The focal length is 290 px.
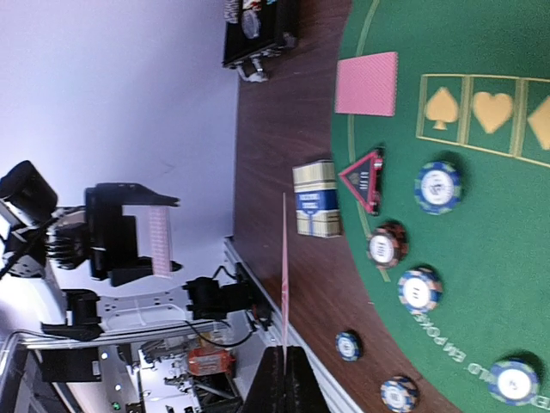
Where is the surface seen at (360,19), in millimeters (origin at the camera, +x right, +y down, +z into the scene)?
(87, -199, 263)

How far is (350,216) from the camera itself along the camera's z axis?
31.9cm

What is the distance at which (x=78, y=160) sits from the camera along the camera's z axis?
0.581 metres

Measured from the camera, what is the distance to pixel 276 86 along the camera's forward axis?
1.511ft

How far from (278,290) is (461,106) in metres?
0.434

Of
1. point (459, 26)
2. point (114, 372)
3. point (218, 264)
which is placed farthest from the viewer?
point (114, 372)

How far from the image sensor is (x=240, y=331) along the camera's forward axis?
769 mm

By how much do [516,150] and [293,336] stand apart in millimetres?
445

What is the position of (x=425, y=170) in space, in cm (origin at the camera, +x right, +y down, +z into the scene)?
(11.5, -2.6, 20.8)

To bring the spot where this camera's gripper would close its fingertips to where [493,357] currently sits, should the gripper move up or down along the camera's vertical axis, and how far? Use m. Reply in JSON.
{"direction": "down", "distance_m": 0.063}

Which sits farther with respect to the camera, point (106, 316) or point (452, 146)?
point (106, 316)

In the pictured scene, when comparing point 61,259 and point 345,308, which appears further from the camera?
point 345,308

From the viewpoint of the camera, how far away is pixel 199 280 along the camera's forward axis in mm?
581

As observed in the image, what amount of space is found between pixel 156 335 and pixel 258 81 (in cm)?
75.7

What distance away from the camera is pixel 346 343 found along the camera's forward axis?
0.325 meters

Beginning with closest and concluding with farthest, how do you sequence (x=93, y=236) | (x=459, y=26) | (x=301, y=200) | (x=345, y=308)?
(x=459, y=26) → (x=93, y=236) → (x=345, y=308) → (x=301, y=200)

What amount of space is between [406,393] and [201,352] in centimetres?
84.3

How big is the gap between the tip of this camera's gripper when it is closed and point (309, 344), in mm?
378

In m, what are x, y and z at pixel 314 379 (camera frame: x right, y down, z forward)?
(0.010, 0.048, 0.070)

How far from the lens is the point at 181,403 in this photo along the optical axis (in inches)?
117.05

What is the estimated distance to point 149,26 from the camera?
0.546 metres

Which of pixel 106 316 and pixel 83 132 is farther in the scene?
pixel 83 132

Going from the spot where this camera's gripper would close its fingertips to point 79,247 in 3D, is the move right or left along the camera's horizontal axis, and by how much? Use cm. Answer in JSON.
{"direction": "left", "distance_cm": 17.5}

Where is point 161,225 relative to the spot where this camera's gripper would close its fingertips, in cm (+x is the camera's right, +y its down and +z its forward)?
(-10.2, -3.7, 14.2)

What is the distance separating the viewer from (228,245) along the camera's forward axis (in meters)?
0.791

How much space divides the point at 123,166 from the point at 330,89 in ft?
1.755

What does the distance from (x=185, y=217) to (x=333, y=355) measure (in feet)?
1.715
